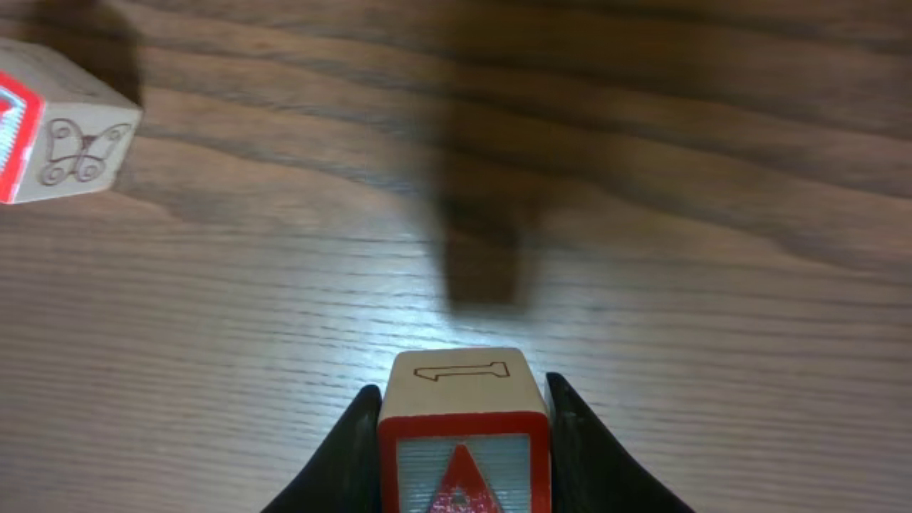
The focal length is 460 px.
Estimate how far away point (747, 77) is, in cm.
11.5
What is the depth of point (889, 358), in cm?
12.9
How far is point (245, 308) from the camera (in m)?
0.143
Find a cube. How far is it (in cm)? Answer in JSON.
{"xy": [67, 118], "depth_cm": 10.8}
